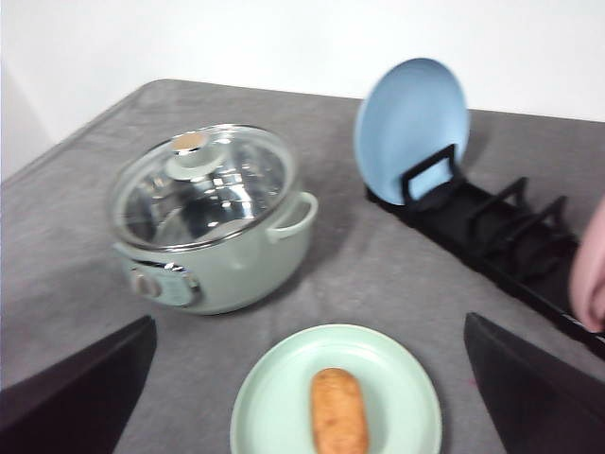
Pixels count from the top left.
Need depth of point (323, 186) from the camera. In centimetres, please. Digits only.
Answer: 70.8
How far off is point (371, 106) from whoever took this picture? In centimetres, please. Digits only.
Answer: 55.7
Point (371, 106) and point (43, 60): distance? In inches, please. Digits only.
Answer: 47.4
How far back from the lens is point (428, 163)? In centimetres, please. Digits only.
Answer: 59.7
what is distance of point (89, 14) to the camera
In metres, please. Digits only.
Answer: 1.086
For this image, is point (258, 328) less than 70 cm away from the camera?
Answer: yes
